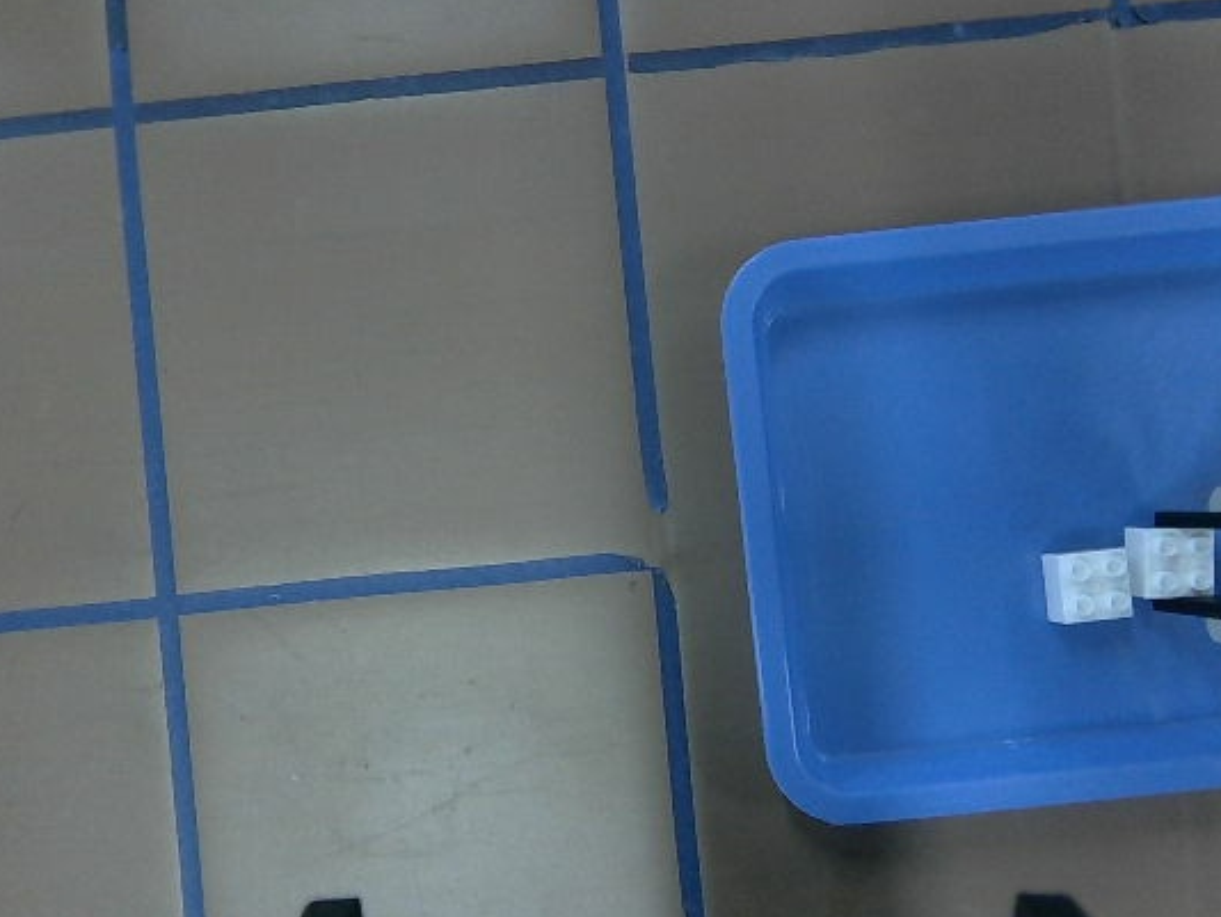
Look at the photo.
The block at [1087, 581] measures 37 millimeters across.
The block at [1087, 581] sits 490 millimeters from the camera.
